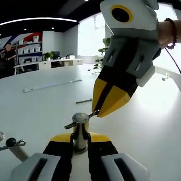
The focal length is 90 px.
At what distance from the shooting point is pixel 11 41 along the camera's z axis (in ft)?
10.12

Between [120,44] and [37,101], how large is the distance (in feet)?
0.87

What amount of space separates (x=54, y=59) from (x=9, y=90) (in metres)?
3.48

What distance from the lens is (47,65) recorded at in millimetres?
2594

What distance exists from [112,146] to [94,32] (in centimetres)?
402.2

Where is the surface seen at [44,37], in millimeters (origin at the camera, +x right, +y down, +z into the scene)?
(-2688, -3313, 4228)

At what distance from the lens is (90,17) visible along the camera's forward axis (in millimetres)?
3068

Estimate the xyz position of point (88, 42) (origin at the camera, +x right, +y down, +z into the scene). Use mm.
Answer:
(-45, -2184, 3668)

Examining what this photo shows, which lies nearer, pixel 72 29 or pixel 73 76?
pixel 73 76

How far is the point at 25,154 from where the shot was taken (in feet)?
0.19

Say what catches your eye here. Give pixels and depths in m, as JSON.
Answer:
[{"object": "long ruler", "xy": [49, 86], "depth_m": 0.367}, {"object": "loose cotter pin", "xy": [84, 101], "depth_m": 0.264}]

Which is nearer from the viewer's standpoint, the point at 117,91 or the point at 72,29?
the point at 117,91

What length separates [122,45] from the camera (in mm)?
118

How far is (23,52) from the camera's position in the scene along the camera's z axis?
3.65 meters

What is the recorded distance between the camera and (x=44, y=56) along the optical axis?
9.936 ft

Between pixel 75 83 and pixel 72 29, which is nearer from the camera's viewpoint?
pixel 75 83

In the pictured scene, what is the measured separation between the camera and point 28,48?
12.325ft

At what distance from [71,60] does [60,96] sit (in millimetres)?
3354
